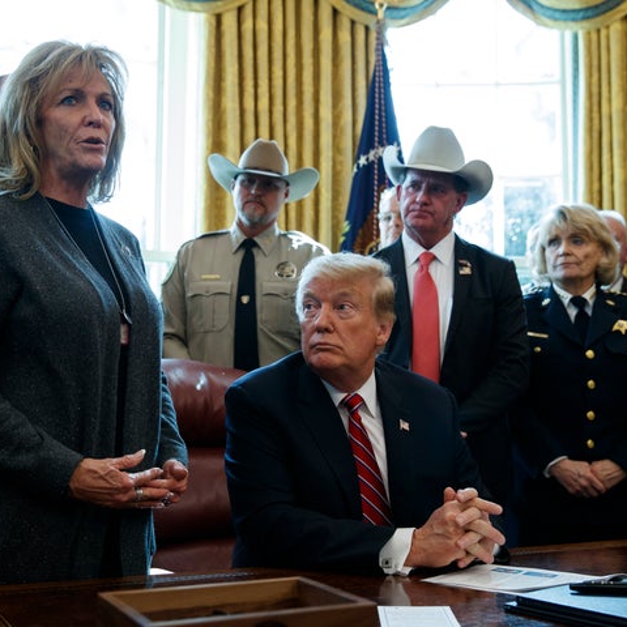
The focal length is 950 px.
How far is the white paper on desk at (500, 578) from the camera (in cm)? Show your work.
Edge pixels: (423, 581), (598, 576)
True size ≈ 31.9 cm
Size in the image = √((598 − 423)² + (581 − 576)²) = 175 px
Depth = focal length × true size ÷ size in the image = 950 × 31.9 ÷ 175 = 173.2 cm
